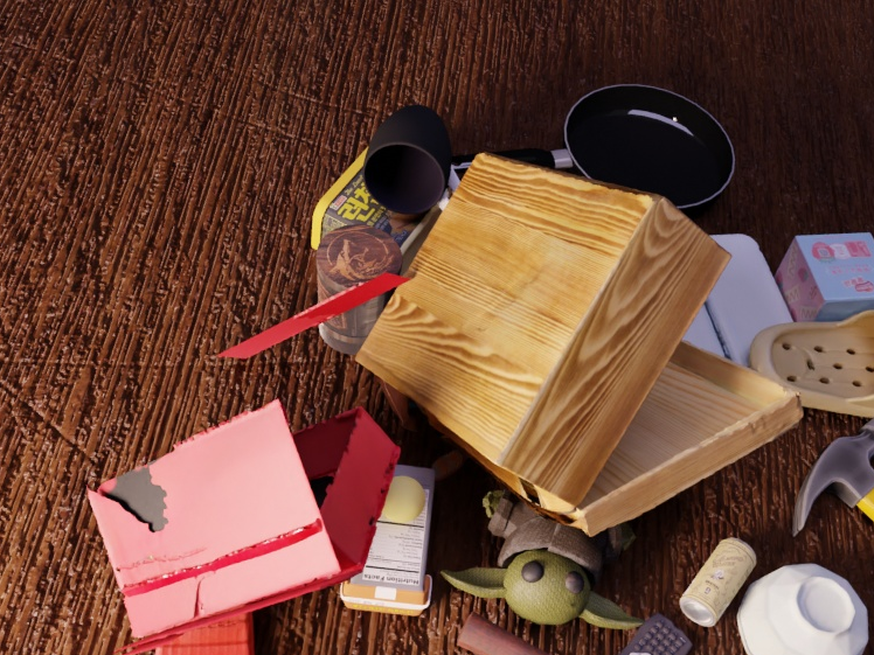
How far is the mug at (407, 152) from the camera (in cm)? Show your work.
Endpoints: (408, 105), (408, 214)
Real span: about 11.2 cm
Span in pixels = 214 - 105 = 109 px
Focal length: about 1070 px
Depth = focal length * real span / span in pixels = 1070 * 11.2 / 109 = 109.9 cm
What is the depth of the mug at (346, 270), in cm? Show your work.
Endpoints: (373, 226), (323, 340)
Real span: about 12.3 cm
Span in pixels = sqrt((373 - 323)^2 + (340 - 226)^2) = 124 px
Depth = focal length * real span / span in pixels = 1070 * 12.3 / 124 = 106.1 cm
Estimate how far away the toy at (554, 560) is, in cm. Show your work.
Endpoints: (441, 571), (638, 627)
Real span: about 18.1 cm
Span in pixels = sqrt((638 - 441)^2 + (627 - 571)^2) = 205 px
Depth = focal length * real span / span in pixels = 1070 * 18.1 / 205 = 94.5 cm
